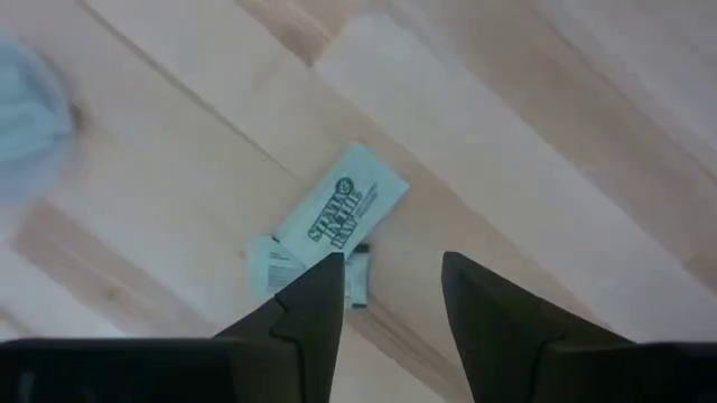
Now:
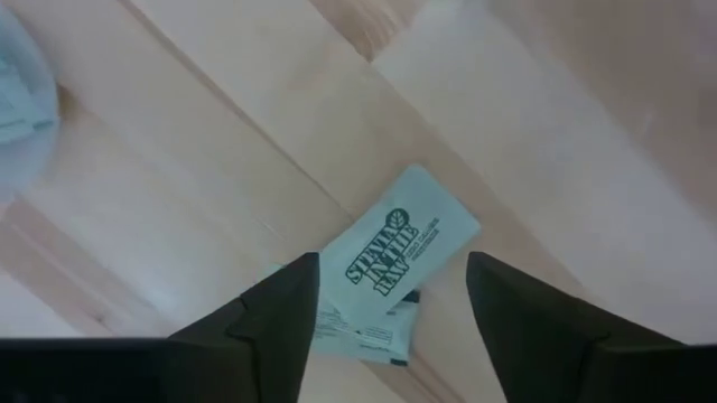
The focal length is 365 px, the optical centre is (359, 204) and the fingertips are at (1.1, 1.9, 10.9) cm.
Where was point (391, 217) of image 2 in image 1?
[339, 185]
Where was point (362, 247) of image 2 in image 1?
[319, 212]
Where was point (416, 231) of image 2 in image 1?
[360, 195]
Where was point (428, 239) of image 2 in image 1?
[370, 200]
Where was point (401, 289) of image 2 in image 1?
[352, 242]
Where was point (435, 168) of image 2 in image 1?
[370, 143]
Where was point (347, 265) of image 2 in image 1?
[309, 227]
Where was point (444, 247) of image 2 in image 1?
[382, 205]
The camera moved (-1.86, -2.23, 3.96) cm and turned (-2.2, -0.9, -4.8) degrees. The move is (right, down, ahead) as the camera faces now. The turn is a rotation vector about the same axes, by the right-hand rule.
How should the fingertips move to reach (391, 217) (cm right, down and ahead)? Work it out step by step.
In image 1: (339, 185)
Lens distortion: small
With the camera's turn undone = (339, 185) rotated by (2.2, 0.9, 4.8) degrees = (347, 170)
Disparity in y = 170 - 217 = -47 px
Pixels from centre = 170 - 204 = -34 px
Depth = (focal length * move down - pixels from centre * move ahead) / disparity = (365 * (-2.23) - (-34) * 3.96) / (-47) = (-813.95 - (-134.64)) / (-47) = -679.31 / (-47) = 14.5 cm
Right of the camera = (x - centre x) * depth / focal length = (391 - 359) * 14.5 / 365 = 1.3 cm
Down from the camera = (y - centre y) * depth / focal length = (217 - 204) * 14.5 / 365 = 0.5 cm
Offset = (right, down, depth) - fingertips = (1.3, 0.5, 14.5) - (1.1, 1.9, 10.9) = (0.2, -1.4, 3.6) cm
Would closing now pinch that exact spot? no
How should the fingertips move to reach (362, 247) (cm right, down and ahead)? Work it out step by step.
In image 1: (319, 212)
Lens distortion: small
With the camera's turn undone = (319, 212) rotated by (2.2, 0.9, 4.8) degrees = (325, 195)
Disparity in y = 195 - 247 = -52 px
Pixels from centre = 195 - 204 = -9 px
Depth = (focal length * move down - pixels from centre * move ahead) / disparity = (365 * (-2.23) - (-9) * 3.96) / (-52) = (-813.95 - (-35.64)) / (-52) = -778.31 / (-52) = 15.0 cm
Right of the camera = (x - centre x) * depth / focal length = (362 - 359) * 15.0 / 365 = 0.1 cm
Down from the camera = (y - centre y) * depth / focal length = (247 - 204) * 15.0 / 365 = 1.8 cm
Offset = (right, down, depth) - fingertips = (0.1, 1.8, 15.0) - (1.1, 1.9, 10.9) = (-1.0, -0.1, 4.1) cm
Would closing now pinch that exact spot? no
